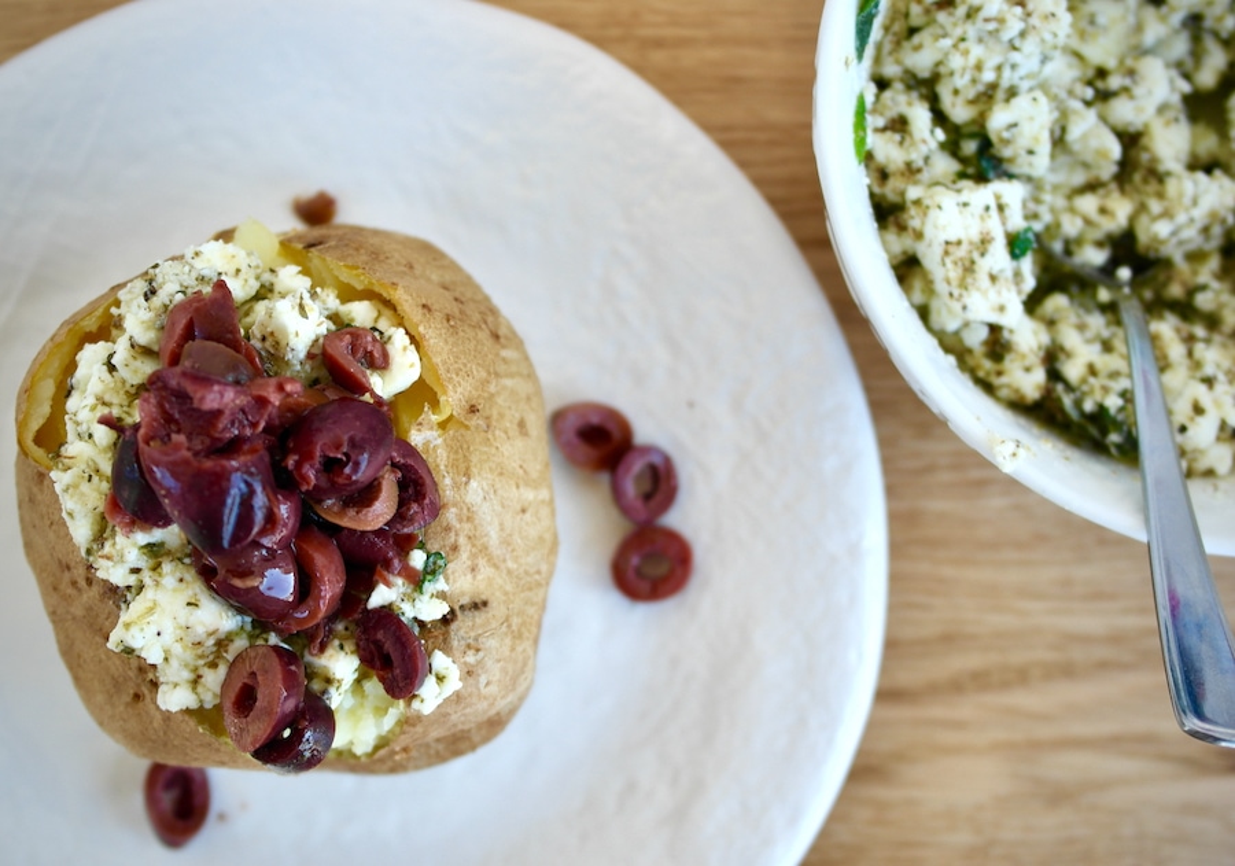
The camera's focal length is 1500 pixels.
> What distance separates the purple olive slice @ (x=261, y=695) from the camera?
About 23.9cm
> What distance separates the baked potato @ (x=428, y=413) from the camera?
About 26.5cm
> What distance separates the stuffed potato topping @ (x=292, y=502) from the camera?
About 23.6cm
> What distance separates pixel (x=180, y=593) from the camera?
About 24.7cm
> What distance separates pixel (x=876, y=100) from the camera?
About 29.3cm
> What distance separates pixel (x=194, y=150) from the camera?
About 32.1cm
